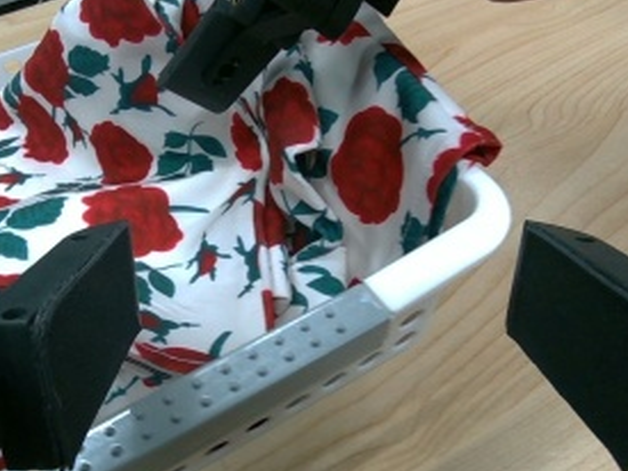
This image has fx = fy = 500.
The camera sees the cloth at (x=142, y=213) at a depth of 7.3 in.
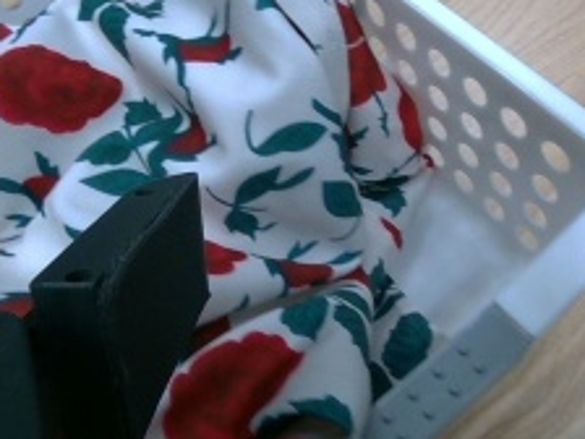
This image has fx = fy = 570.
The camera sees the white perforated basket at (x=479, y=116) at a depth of 6.0 in.
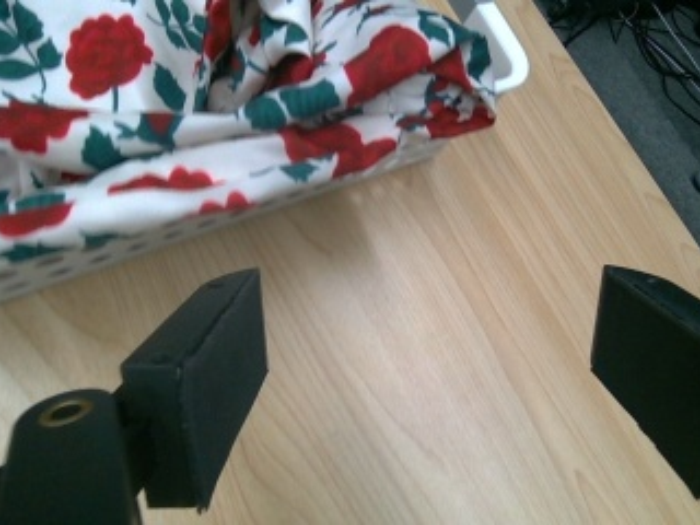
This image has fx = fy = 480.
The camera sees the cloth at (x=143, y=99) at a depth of 7.9 in.
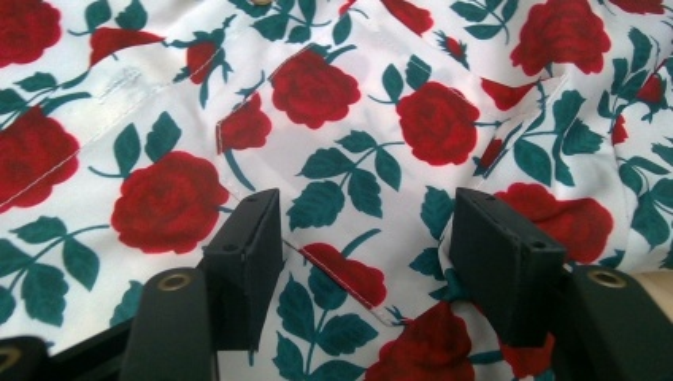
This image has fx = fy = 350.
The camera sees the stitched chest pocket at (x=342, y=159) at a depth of 5.7 in.
